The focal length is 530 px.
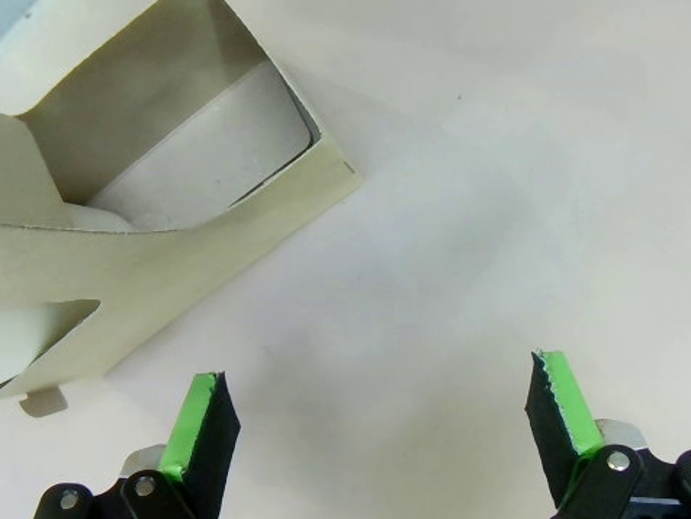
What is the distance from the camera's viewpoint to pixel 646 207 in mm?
219

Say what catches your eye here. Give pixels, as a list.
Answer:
- carrier [125, 223]

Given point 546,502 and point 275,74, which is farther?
point 275,74

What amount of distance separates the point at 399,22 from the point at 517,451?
0.707 feet

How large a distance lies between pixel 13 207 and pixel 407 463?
0.196 metres

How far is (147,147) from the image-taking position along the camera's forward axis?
0.260 metres

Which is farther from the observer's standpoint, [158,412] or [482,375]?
[158,412]

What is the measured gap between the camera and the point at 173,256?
0.176 m

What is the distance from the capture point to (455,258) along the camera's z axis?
0.771ft

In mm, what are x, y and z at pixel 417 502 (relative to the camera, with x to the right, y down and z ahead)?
(33, 117, 233)

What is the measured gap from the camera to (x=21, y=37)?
0.958 ft

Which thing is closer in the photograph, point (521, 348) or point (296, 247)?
point (521, 348)

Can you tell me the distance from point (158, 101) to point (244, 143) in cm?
4.9

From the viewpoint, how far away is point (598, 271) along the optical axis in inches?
8.76

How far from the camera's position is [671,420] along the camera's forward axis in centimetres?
21.2

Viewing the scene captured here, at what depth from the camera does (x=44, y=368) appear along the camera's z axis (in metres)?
0.196

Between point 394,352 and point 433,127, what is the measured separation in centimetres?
10.6

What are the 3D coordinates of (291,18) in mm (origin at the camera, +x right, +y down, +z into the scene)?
(-30, -125, 255)
